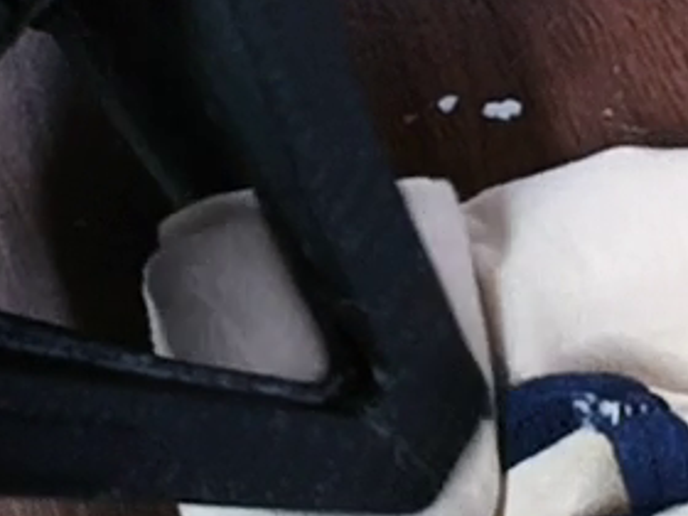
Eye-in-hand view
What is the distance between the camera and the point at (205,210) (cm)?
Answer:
7.8 centimetres
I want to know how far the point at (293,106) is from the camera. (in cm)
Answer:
6.2 centimetres
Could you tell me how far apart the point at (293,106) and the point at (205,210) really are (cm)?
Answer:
2.0 centimetres
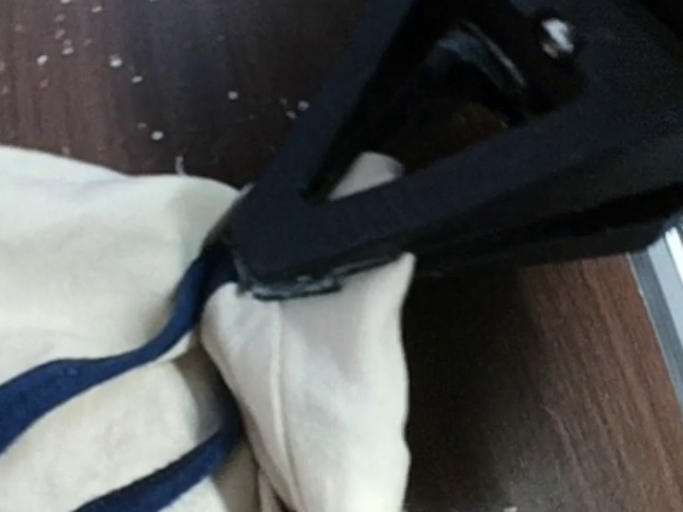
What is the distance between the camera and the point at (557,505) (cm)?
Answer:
12.8 centimetres
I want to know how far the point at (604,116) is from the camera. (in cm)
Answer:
7.2 centimetres
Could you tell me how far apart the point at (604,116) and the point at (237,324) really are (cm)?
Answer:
6.2 centimetres
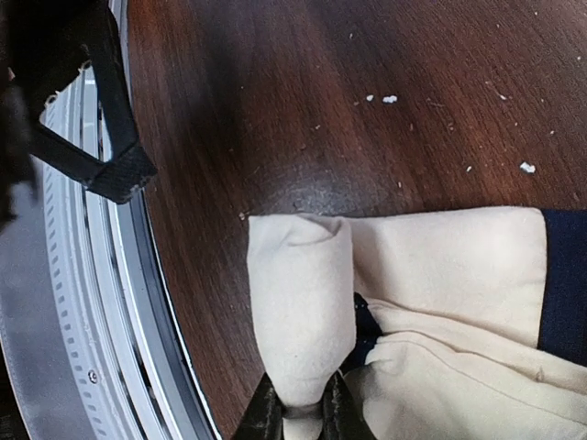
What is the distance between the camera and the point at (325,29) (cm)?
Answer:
10.8 centimetres
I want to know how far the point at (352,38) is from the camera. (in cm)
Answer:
10.3 centimetres
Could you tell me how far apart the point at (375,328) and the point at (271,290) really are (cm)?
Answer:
3.4 centimetres
